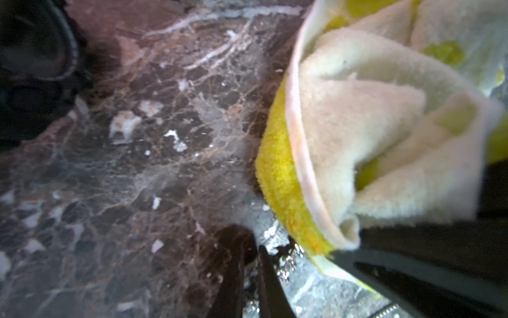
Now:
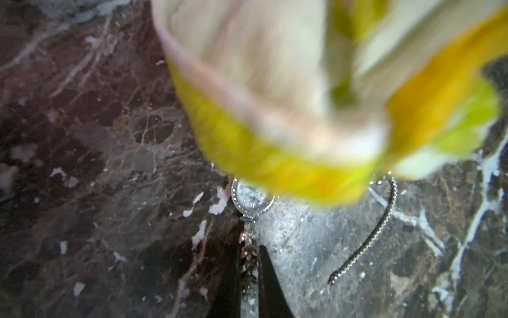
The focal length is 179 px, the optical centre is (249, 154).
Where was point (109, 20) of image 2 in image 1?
[250, 22]
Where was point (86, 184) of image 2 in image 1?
[191, 153]
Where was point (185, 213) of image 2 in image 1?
[264, 207]
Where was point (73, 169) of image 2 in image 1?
[185, 136]
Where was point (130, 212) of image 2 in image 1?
[220, 190]
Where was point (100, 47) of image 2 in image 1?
[236, 42]
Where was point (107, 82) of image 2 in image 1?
[234, 72]
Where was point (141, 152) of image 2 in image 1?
[244, 142]
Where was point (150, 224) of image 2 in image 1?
[233, 207]
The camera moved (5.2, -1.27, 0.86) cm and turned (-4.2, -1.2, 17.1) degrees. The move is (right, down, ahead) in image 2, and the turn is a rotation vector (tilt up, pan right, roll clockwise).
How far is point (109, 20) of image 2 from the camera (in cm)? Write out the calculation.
In image 1: (250, 22)
Lens distortion: small, but non-square pixels can throw off triangulation
Estimated depth: about 9.1 cm
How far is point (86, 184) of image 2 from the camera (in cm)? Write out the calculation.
In image 1: (191, 153)
Lens distortion: small
With the camera's turn undone = (191, 153) rotated by (4.2, 1.2, -17.1) degrees = (195, 157)
Shift in x = 195 - 86 = 109 px
Pixels from centre = 195 - 249 = -54 px
Depth = (focal length * move right - pixels from centre * move ahead) / shift = (179 * 5.2 - (-54) * 0.86) / 109 = (930.8 - (-46.44)) / 109 = 977.24 / 109 = 9.0 cm
